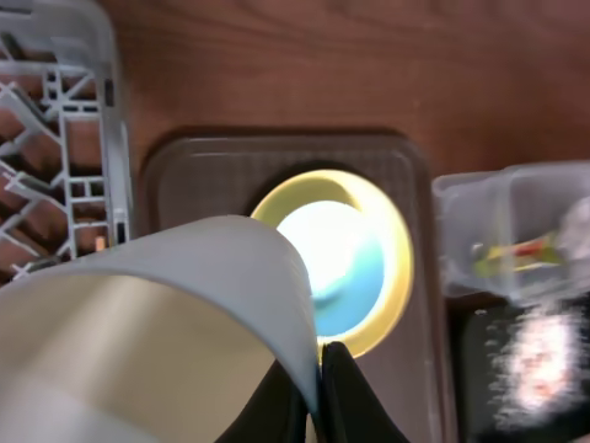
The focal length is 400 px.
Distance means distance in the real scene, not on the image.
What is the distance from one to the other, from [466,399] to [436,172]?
0.267 m

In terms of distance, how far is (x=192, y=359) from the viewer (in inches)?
5.32

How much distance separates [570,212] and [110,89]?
553 millimetres

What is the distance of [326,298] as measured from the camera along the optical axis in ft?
1.277

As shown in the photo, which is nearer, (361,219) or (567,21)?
(361,219)

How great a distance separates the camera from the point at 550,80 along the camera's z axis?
21.07 inches

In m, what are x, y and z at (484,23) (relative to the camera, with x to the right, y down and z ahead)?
(0.240, -0.250, 0.494)

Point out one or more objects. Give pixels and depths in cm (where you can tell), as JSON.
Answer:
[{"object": "brown tray", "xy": [220, 160], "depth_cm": 36.6}, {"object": "white cup", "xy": [134, 321]}, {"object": "rack", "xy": [36, 135], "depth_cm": 31.1}]

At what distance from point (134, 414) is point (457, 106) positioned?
0.474 meters

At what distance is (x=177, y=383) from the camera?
12.9 cm

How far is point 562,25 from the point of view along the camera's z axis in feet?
1.800

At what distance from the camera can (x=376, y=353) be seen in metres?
0.420

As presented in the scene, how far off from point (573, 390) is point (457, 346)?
0.216 m

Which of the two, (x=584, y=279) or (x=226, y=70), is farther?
(x=584, y=279)

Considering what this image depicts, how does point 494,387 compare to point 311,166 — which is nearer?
point 311,166

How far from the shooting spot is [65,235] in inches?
12.47

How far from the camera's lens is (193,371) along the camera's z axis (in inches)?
5.26

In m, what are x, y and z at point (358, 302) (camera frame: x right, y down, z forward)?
(0.059, 0.075, 0.372)
